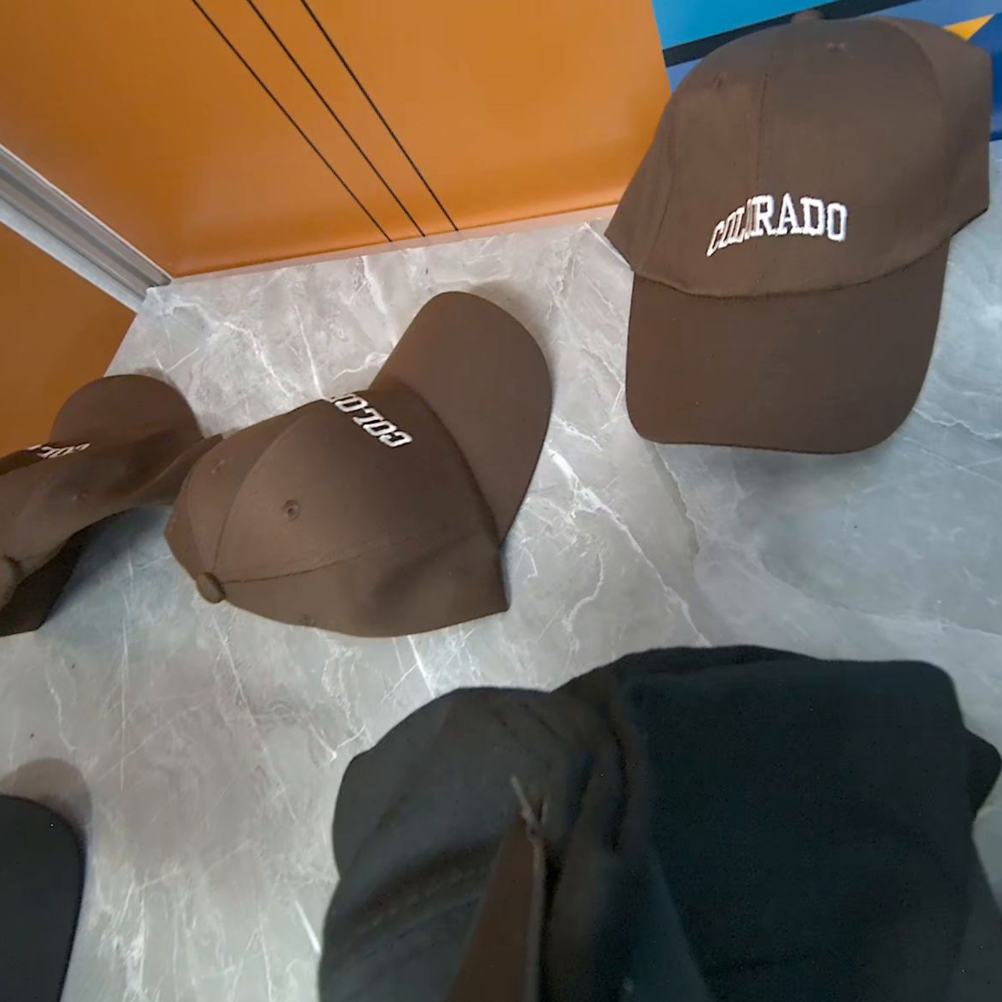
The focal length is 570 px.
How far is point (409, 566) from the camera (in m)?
0.296
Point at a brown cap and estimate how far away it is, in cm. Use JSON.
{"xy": [808, 186], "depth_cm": 26.4}
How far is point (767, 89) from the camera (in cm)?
26.4
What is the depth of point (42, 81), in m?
0.436
